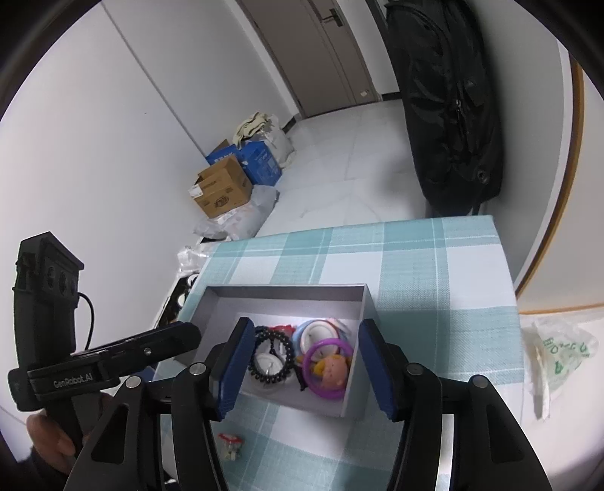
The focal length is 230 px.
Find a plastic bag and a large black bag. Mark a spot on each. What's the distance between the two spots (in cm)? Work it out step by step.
Plastic bag: pixel (242, 222), depth ≈ 106.3 cm
Large black bag: pixel (443, 99), depth ≈ 22.2 cm
Difference in the image plane ≈ 49.9 cm
Depth difference = 106.3 - 22.2 = 84.1 cm
Straight-line distance = √(difference in the image plane² + depth difference²) = √(49.9² + 84.1²) = 97.8 cm
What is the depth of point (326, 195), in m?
1.116
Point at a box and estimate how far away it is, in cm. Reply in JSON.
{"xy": [223, 186], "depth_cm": 104.3}
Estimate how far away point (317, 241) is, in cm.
31.1
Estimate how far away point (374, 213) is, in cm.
91.2
